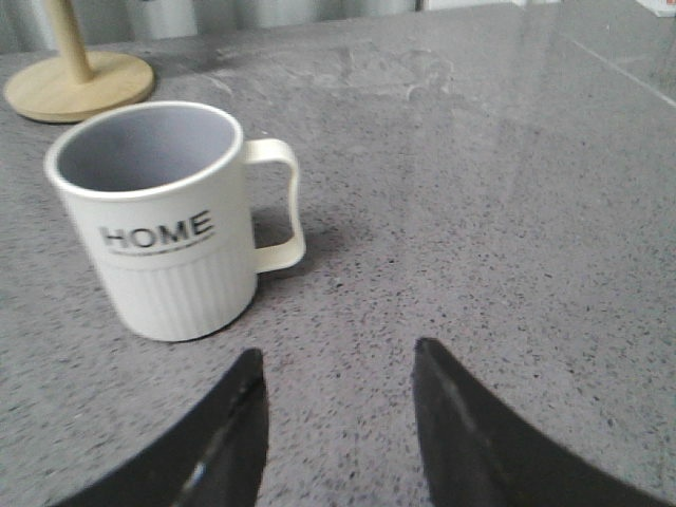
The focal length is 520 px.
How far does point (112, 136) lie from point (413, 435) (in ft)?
0.630

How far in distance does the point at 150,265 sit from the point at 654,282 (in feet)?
0.847

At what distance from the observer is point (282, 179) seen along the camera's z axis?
0.367m

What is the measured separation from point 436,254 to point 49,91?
36.8 cm

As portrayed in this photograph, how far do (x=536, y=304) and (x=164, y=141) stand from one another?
0.681 feet

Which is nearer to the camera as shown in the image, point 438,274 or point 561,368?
point 561,368

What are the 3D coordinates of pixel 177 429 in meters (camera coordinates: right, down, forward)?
(-0.026, 0.029, 0.081)

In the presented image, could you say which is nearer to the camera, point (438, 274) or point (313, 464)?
point (313, 464)

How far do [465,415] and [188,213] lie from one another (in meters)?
0.157

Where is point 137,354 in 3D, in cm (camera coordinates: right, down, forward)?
(-10.0, 5.5, 25.5)

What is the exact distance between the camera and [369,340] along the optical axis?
0.839 feet

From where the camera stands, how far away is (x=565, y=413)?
0.734 feet

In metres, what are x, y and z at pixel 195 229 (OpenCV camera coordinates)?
(-0.061, -0.005, 0.217)

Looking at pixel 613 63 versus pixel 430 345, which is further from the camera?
pixel 613 63

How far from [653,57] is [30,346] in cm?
58.0

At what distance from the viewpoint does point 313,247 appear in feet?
1.018

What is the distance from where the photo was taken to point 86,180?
9.02 inches

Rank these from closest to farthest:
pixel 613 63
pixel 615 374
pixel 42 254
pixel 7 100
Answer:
1. pixel 615 374
2. pixel 42 254
3. pixel 7 100
4. pixel 613 63

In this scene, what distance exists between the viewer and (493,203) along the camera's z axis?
340mm

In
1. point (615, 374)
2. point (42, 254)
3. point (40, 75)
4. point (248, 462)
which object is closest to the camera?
point (248, 462)

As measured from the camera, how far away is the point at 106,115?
242 mm

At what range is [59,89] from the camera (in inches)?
17.84

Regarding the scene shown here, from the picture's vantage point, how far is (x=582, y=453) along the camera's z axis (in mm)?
210
